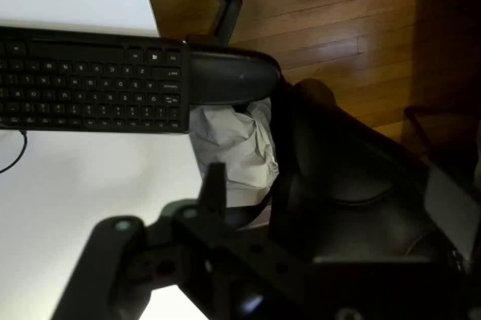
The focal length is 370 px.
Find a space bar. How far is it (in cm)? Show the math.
Pixel: (59, 51)
Opposite edges: (29, 49), (123, 54)
Size in pixels = √((123 - 29)² + (54 - 49)²) = 94 px
Actual size ≈ 11.2 cm
Depth = focal length · actual size / size in pixels = 370 · 11.2 / 94 = 44.1 cm
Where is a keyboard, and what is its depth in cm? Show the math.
Pixel: (17, 79)
Opposite edges: (55, 130), (57, 31)
Size in pixels = √((57 - 55)² + (130 - 31)²) = 99 px
Actual size ≈ 13.4 cm
Depth = focal length · actual size / size in pixels = 370 · 13.4 / 99 = 50.1 cm
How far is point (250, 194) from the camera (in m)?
0.966
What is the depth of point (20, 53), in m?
0.463
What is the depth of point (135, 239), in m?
0.102
